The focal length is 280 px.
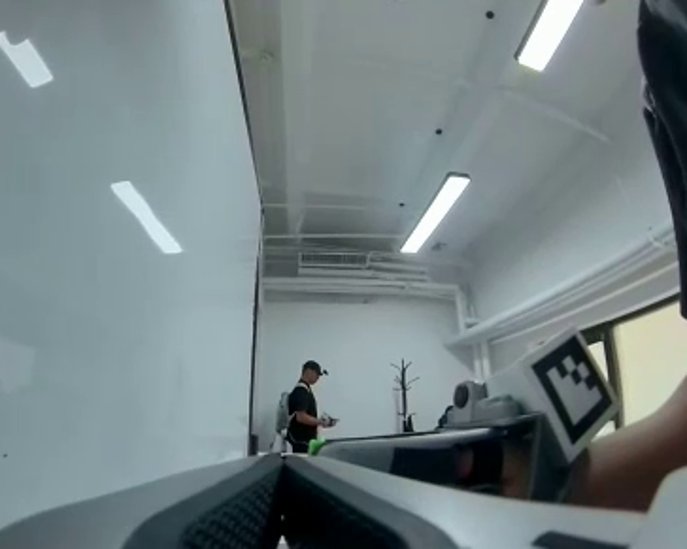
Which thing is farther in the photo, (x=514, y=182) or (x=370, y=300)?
(x=370, y=300)

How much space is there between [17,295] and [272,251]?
4008mm

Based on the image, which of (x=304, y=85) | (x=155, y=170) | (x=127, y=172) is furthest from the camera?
(x=304, y=85)

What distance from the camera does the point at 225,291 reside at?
0.401 metres

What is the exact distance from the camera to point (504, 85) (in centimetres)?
187.8

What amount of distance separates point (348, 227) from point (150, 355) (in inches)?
147.56

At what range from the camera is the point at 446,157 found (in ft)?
8.881

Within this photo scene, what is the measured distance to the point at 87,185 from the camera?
0.372 ft

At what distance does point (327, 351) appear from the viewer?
149.53 inches

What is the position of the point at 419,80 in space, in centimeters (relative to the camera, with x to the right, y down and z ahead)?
(65.7, -155.1, 213.6)

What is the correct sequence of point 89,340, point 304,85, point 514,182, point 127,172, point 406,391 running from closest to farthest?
point 89,340
point 127,172
point 304,85
point 514,182
point 406,391

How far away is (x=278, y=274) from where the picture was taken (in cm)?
399.5

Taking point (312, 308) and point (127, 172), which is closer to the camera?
point (127, 172)

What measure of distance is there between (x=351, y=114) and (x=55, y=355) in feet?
8.973

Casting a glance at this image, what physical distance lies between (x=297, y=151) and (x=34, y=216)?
2.820 meters

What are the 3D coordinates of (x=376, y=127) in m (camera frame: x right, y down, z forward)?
(0.333, -1.343, 2.553)

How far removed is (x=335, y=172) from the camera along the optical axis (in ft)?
9.870

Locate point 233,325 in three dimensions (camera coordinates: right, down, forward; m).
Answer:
(-0.184, 0.084, 0.445)

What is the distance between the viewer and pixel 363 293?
4.301 m

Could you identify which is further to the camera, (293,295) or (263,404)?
(293,295)

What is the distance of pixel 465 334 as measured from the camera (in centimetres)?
377.3

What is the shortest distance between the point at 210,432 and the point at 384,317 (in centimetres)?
397.5

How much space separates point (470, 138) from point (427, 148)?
1.657 ft
